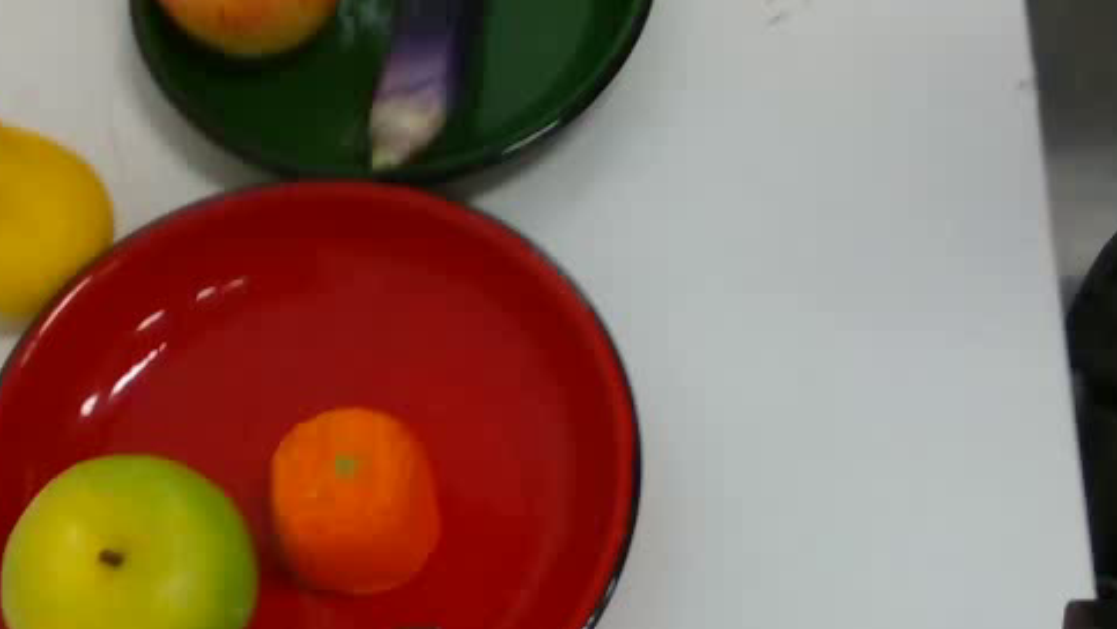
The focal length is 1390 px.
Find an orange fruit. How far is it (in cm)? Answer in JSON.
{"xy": [352, 502], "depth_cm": 47.6}
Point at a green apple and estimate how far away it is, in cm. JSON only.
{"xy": [130, 579], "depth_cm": 45.8}
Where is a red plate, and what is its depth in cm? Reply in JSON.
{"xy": [544, 408], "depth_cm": 52.3}
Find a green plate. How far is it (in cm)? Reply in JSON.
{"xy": [567, 61], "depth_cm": 59.3}
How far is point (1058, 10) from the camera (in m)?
1.261
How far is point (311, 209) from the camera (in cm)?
54.9
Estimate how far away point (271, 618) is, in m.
0.514
